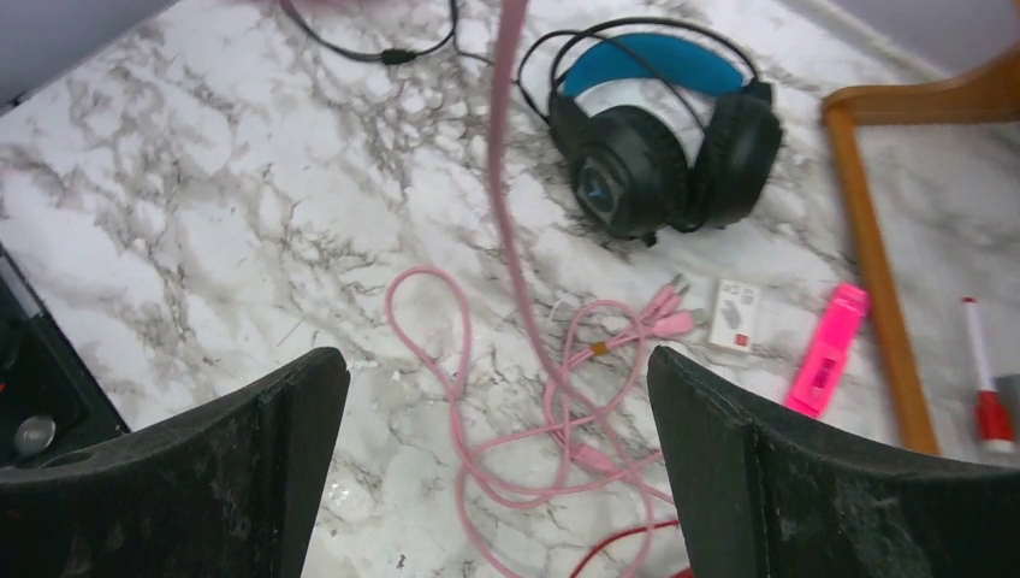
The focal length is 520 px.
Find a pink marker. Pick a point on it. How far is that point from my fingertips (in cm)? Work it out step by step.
Where the fingertips would meet: pixel (494, 358), depth: about 14.9 cm
Pink marker: pixel (823, 366), depth: about 38.6 cm
Forward = object depth - fingertip depth = 38.6 - 14.9 = 23.7 cm
Right of the fingertips: about 23.6 cm
Down from the fingertips: about 3.6 cm
Distance = sqrt(forward^2 + right^2 + down^2) = sqrt(23.7^2 + 23.6^2 + 3.6^2) = 33.6 cm
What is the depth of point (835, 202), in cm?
44.7
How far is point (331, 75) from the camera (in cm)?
51.7
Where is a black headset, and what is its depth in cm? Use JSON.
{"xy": [639, 187], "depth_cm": 36.4}
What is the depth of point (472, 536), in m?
0.37
